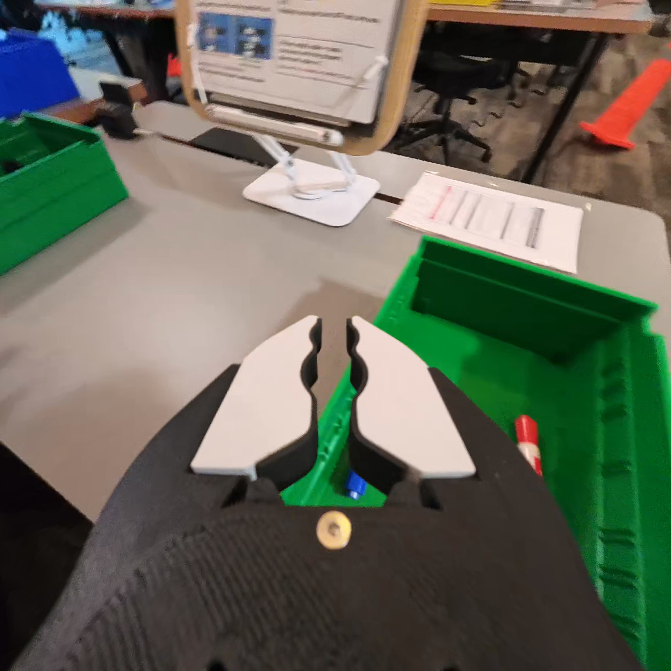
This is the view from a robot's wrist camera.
> Tell me whether the brassy screw @ (333, 529) is closer to the camera than the red marker @ (528, 441).
Yes
> I'd like the distance from the camera to point (484, 448). Tell me briefly.
The z-distance from the camera to point (484, 448) is 0.07 m.
> In this image, which is closer: point (212, 72) or point (570, 581)? Tell me briefly.
Comparing point (212, 72) and point (570, 581), the smaller distance from the camera belongs to point (570, 581).
> distance camera point (390, 437)
Tell me briefly.
The distance between the lens and point (390, 437) is 0.07 m.
> So how far away from us is point (375, 125) in this picture? Tell me briefly.
From the lens, point (375, 125) is about 0.34 m away.
> How far into the scene is point (655, 425), counting from the camera? Tell me briefly.
From the lens, point (655, 425) is about 0.20 m away.
